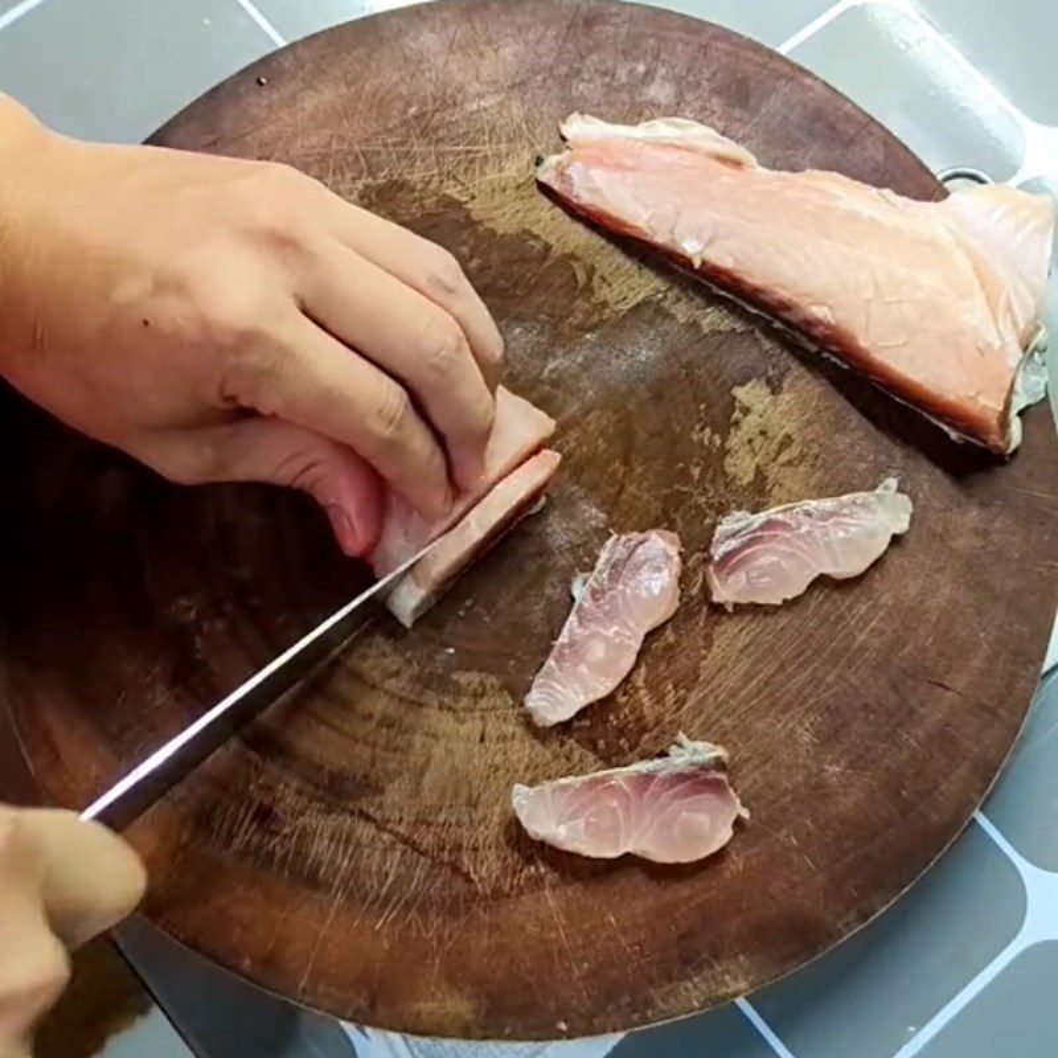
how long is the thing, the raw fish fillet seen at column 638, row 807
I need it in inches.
My estimate is 3 in.
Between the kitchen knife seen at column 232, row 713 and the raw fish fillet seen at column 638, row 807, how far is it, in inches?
Around 6 in, point to point.
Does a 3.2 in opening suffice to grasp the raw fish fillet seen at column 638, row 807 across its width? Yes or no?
yes
